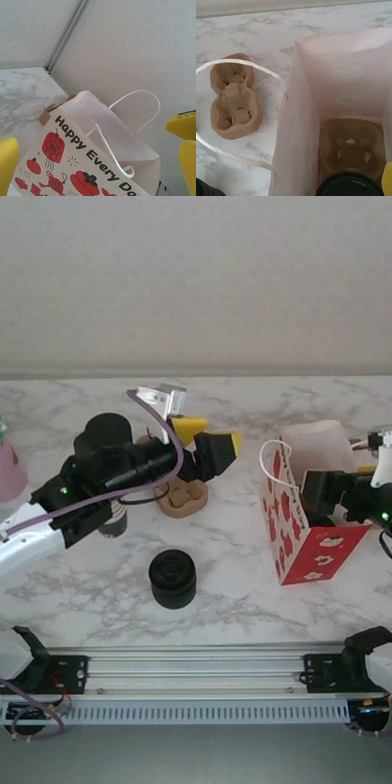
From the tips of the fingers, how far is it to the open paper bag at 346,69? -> ~20.9cm.
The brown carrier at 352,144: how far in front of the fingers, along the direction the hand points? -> ~26.7cm.
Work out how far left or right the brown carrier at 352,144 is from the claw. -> Right: 14.9cm.
